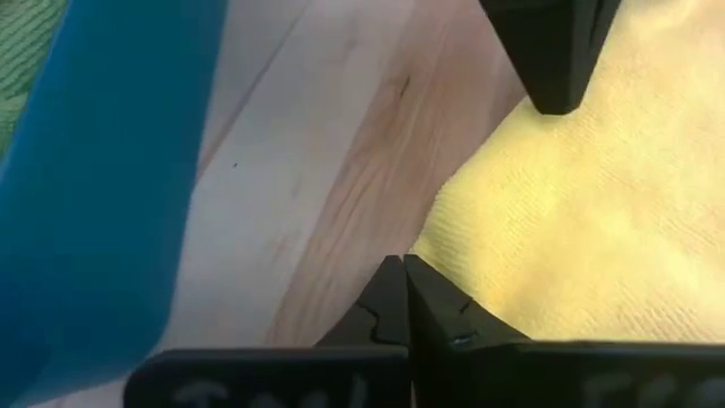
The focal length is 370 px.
<question>closest to cam between the point at 419,326 and the point at 552,192?
a) the point at 419,326
b) the point at 552,192</question>
<answer>a</answer>
<question>Does the camera see the table at 340,170 from a shorter distance than the point at 79,135?
a) Yes
b) No</question>
<answer>b</answer>
<question>From where this photo was taken, how far away is the point at 427,377?
a) 16.2 cm
b) 8.0 cm
c) 3.9 cm</question>
<answer>b</answer>
<question>Farther one, the point at 261,67 or the point at 576,189?
a) the point at 576,189
b) the point at 261,67</question>
<answer>b</answer>
<question>the camera and the point at 662,147 more than 20 cm apart?
a) Yes
b) No</question>
<answer>b</answer>
<question>I'm wondering how far the table at 340,170 is from the point at 261,67.
a) 8.6 cm
b) 3.5 cm
c) 2.2 cm
d) 5.5 cm</question>
<answer>d</answer>
